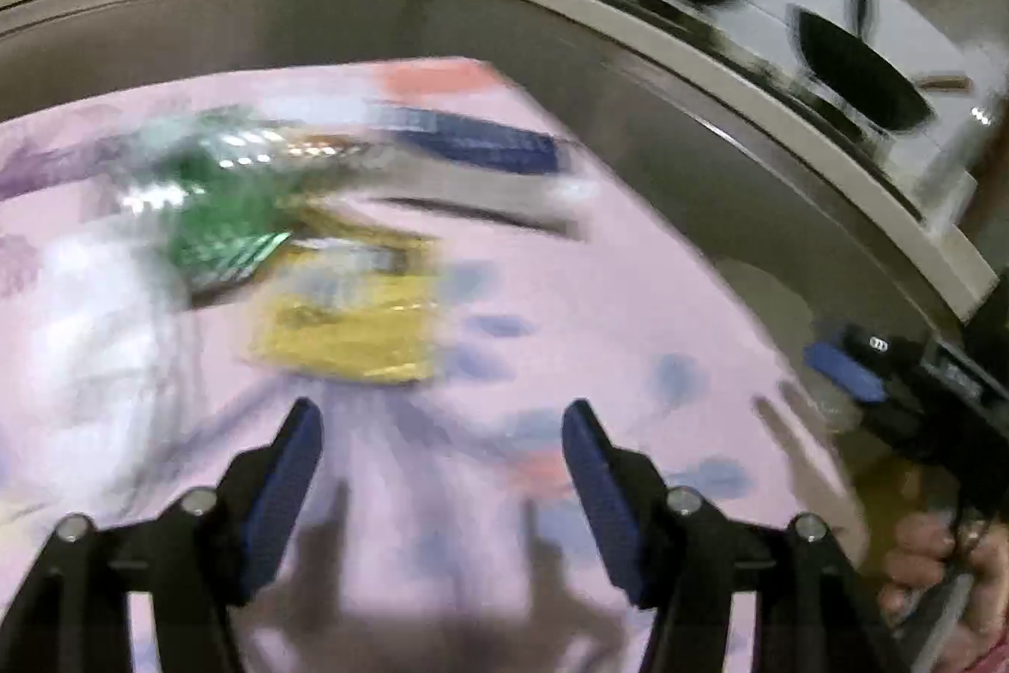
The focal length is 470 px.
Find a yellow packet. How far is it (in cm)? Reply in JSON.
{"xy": [347, 307], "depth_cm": 20.6}
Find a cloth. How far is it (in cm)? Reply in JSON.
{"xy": [443, 641], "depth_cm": 12.7}
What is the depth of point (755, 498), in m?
0.194
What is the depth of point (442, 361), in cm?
20.4
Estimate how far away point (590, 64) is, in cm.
58.4
